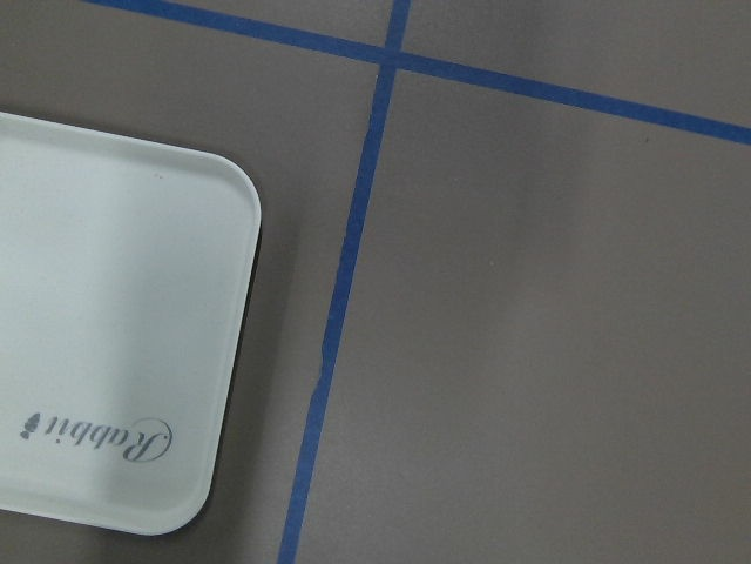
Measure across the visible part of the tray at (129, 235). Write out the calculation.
Physical size ≈ 22.6 cm
Edge pixels: (66, 519), (135, 140)
Size in the image = sqrt((135 - 66)^2 + (519 - 140)^2) = 385 px
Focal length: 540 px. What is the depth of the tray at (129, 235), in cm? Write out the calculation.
Distance = focal length * physical size / size in the image = 540 * 22.6 / 385 = 31.7 cm
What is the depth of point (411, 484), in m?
0.330
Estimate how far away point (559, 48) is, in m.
0.326
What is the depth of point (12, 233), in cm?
31.8
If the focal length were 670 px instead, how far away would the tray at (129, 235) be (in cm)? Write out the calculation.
Distance = focal length * physical size / size in the image = 670 * 22.6 / 385 = 39.3 cm
